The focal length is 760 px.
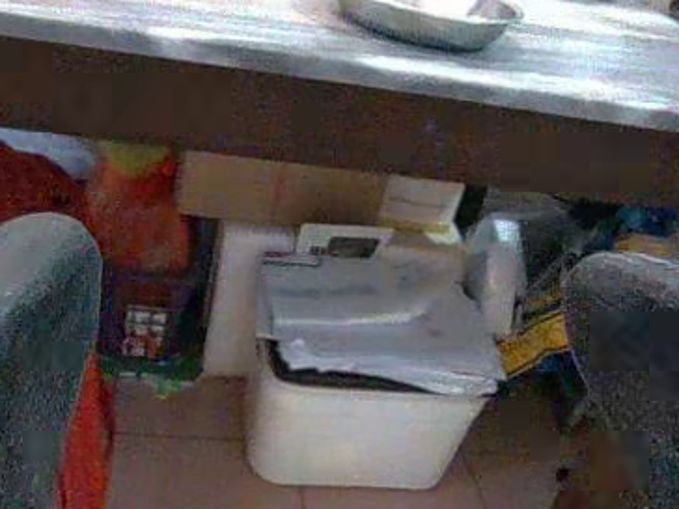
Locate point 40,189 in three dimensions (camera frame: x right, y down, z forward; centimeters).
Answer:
(-31.1, -6.8, 76.4)

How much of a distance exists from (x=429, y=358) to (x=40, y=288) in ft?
3.12

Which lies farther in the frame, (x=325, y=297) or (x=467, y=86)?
(x=325, y=297)

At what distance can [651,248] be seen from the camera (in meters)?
1.05

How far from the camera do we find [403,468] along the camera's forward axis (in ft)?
3.67

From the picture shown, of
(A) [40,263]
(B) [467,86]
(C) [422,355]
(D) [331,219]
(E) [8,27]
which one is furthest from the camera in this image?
(D) [331,219]

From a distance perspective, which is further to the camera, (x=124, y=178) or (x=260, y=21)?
(x=124, y=178)

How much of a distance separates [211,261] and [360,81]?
0.70m

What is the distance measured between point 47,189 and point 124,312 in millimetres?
435

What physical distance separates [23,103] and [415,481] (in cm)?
84.1

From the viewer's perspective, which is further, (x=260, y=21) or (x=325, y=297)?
(x=325, y=297)

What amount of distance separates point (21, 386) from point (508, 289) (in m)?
1.14

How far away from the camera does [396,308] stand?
105.9cm

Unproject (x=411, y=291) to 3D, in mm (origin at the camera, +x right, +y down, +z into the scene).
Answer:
(102, 53, 1101)

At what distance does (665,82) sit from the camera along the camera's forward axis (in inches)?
24.35

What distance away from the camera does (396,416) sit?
1.05 metres

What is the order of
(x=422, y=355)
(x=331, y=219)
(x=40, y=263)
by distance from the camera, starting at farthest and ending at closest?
(x=331, y=219), (x=422, y=355), (x=40, y=263)

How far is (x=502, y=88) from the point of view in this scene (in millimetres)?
528

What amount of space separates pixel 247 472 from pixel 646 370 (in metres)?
1.07

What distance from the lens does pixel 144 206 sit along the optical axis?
108.8cm

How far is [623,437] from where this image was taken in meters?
0.10

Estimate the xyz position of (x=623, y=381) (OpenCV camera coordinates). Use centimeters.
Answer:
(3.5, 1.5, 9.5)

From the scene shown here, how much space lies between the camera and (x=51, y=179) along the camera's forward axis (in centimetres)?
78.6
